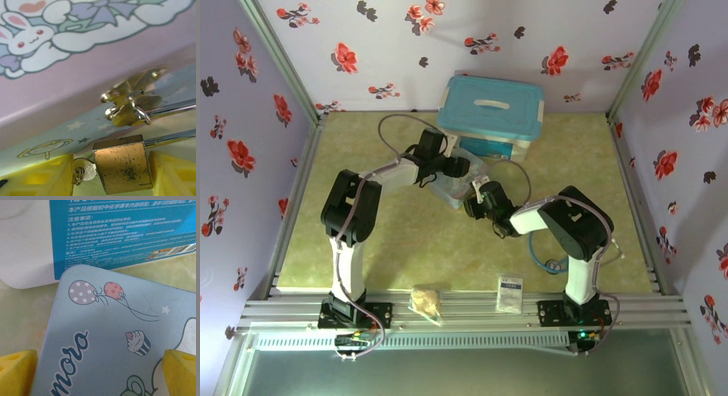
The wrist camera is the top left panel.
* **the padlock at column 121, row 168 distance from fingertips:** 1.5 cm
